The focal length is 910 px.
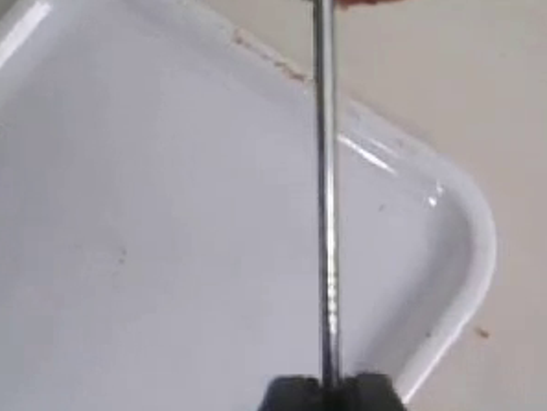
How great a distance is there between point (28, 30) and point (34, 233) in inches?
3.00

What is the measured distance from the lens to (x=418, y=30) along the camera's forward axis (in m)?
0.286

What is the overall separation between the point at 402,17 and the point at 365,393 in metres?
0.201

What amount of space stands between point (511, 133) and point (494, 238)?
36 millimetres

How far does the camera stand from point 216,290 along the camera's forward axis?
0.276 m

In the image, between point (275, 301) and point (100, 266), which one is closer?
point (275, 301)

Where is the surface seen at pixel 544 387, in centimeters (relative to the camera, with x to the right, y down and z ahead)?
(7.2, 4.8, 23.9)

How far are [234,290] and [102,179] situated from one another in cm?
6.3

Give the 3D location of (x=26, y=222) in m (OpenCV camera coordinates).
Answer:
(-0.081, 0.005, 0.305)

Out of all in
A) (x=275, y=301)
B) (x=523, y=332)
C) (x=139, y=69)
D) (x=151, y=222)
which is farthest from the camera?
(x=139, y=69)

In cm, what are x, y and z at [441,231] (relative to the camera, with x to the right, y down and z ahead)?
(4.8, 0.7, 25.9)

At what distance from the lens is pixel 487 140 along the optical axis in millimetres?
267

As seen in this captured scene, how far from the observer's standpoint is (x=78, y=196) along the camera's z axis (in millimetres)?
303

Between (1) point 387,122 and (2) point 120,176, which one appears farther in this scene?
(2) point 120,176

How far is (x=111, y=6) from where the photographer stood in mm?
325

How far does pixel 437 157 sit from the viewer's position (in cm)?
26.1

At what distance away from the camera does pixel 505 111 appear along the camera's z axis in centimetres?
26.8

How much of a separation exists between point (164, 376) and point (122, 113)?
91 millimetres

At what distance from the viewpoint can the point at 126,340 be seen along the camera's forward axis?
28.0cm

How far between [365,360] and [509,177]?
67 millimetres

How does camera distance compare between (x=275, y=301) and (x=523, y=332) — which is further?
(x=275, y=301)

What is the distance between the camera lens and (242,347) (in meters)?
0.267

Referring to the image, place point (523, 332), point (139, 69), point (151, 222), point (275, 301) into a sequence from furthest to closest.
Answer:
point (139, 69)
point (151, 222)
point (275, 301)
point (523, 332)
